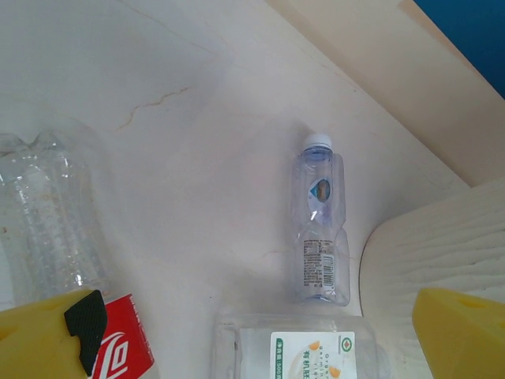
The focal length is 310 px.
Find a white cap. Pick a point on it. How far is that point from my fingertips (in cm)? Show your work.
Where the fingertips would meet: at (258, 304), depth ≈ 9.4 cm
White cap: at (314, 140), depth ≈ 34.6 cm
Forward = object depth - fingertip depth = 34.6 - 9.4 = 25.2 cm
Right of the fingertips ≈ 6.7 cm
Down from the fingertips ≈ -8.9 cm
Straight-line distance = √(forward² + right² + down²) = √(25.2² + 6.7² + (-8.9)²) = 27.6 cm
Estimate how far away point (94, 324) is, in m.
0.09
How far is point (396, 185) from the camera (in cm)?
45.4
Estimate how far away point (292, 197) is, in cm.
32.8
